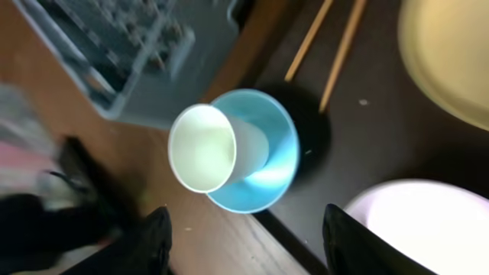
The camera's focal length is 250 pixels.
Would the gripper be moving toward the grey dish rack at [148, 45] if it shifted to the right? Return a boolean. false
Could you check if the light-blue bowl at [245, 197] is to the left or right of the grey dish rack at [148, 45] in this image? right
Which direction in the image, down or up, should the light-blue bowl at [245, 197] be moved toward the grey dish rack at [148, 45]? up
